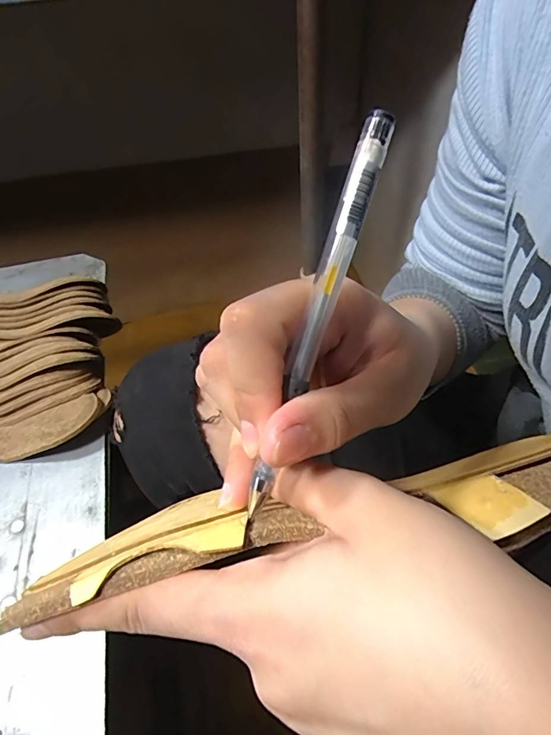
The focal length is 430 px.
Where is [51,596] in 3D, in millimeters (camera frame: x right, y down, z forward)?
(-71, 73, 138)

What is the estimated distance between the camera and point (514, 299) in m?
0.235

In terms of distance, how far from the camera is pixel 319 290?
0.137m

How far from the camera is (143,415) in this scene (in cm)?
32.9

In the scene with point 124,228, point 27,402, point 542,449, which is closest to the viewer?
point 542,449

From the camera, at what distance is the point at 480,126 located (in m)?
0.241

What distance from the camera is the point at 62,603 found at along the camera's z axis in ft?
0.445

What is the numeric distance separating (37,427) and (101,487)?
76 millimetres

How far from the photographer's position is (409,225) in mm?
914

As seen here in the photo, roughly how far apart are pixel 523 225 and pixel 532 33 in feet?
0.283

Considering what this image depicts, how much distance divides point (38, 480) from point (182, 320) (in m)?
0.937

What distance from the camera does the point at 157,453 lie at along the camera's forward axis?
33.6cm

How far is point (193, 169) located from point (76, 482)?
1096mm

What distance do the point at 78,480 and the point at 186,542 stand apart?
262 mm

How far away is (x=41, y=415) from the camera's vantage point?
0.372 meters

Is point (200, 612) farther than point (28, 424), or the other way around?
point (28, 424)

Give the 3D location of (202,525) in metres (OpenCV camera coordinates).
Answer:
(-0.025, 0.054, 0.148)

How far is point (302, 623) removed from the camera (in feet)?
0.372

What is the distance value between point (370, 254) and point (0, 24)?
872mm

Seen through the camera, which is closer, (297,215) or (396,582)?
(396,582)

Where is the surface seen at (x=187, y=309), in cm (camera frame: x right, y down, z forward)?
(-25.8, -17.0, 126.4)

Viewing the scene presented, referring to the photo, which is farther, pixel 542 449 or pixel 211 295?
pixel 211 295

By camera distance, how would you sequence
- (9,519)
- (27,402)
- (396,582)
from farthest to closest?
(27,402) → (9,519) → (396,582)
